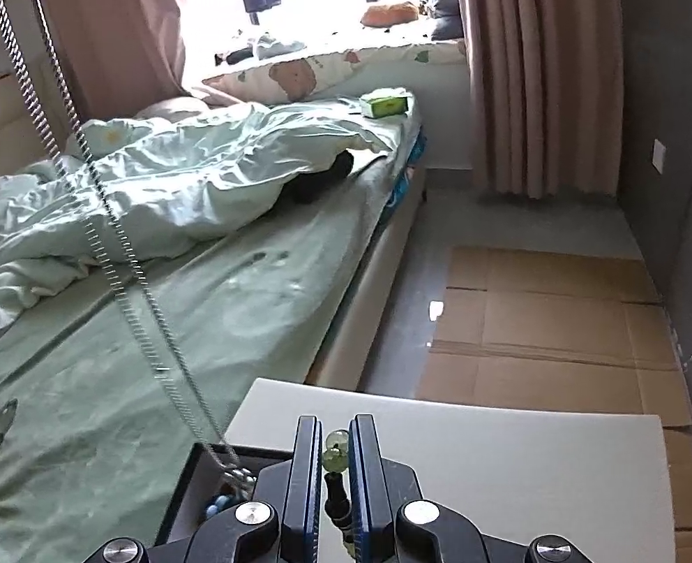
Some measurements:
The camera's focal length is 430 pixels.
In terms of distance to the camera, which is greater: the point at (3,140) or the point at (553,298)? The point at (3,140).
In terms of distance to the camera, which is greater: the point at (178,351) or the point at (399,50)? The point at (399,50).
In terms of distance to the camera, which is greater: the point at (188,43) or the point at (231,3)? The point at (231,3).
Find the depth of the point at (678,151). Write numbers in words. Eighty-eight centimetres.
